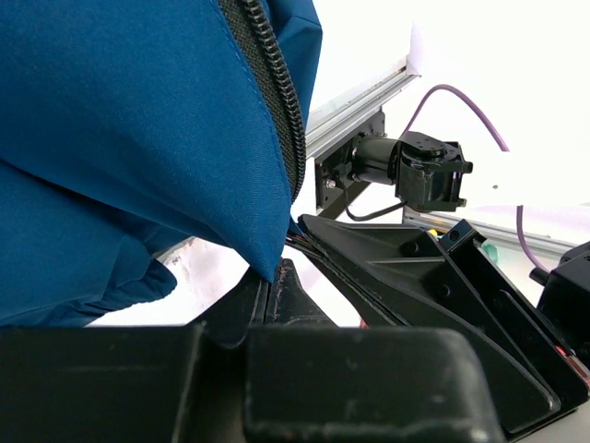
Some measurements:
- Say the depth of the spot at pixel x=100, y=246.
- 151 mm.
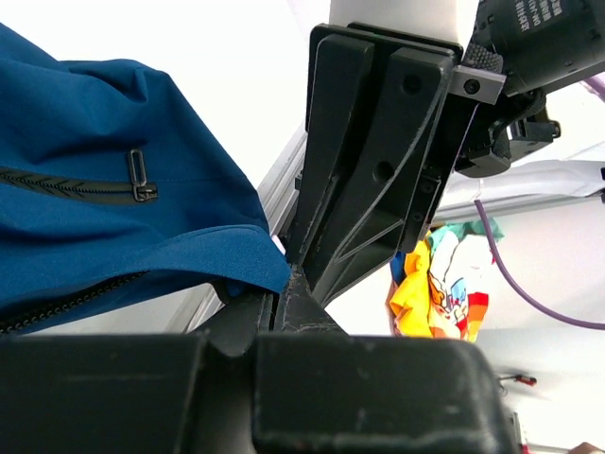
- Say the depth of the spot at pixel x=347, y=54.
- 139 mm.
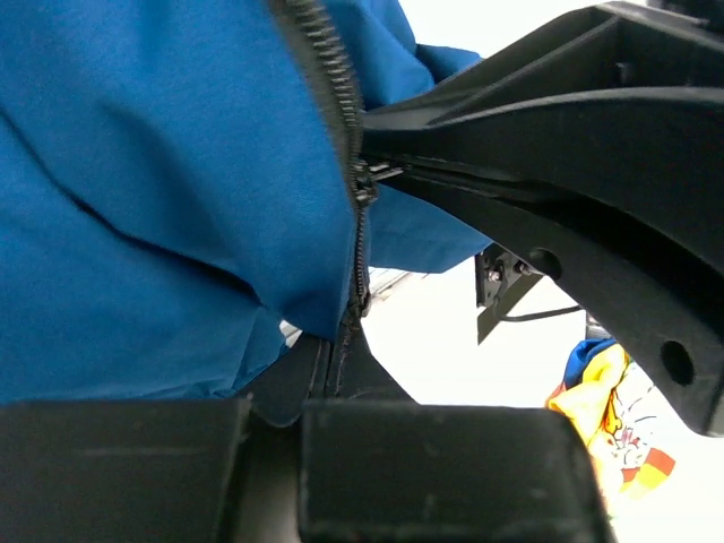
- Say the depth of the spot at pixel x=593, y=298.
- 89 mm.
